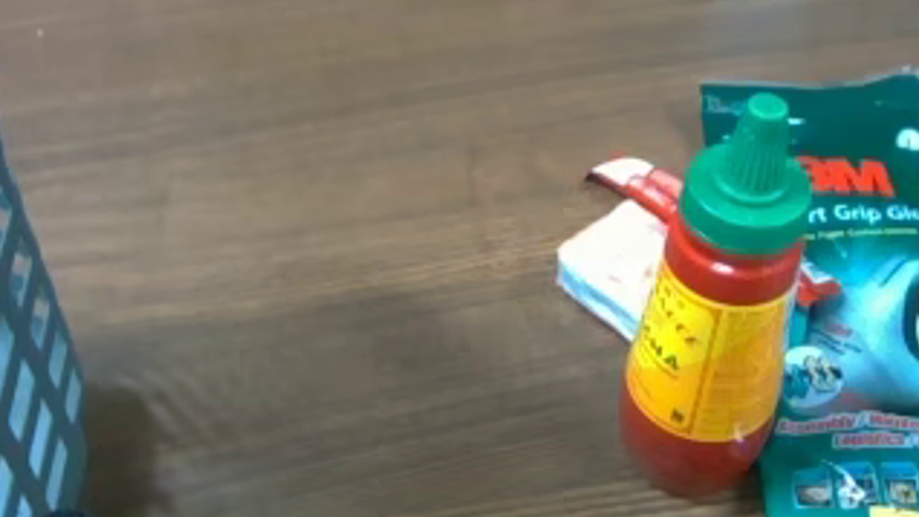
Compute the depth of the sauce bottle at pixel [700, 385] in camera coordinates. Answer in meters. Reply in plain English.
Measured from the camera, the sauce bottle at pixel [700, 385] is 0.332 m away.
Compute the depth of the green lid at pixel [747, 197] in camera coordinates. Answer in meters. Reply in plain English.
Measured from the camera, the green lid at pixel [747, 197] is 0.287 m away.
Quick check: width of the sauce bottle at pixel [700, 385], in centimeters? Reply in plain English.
The width of the sauce bottle at pixel [700, 385] is 4.4 cm.
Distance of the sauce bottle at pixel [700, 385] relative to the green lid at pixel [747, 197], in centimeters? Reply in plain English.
A string stretched from the green lid at pixel [747, 197] to the sauce bottle at pixel [700, 385] would measure 7.9 cm.
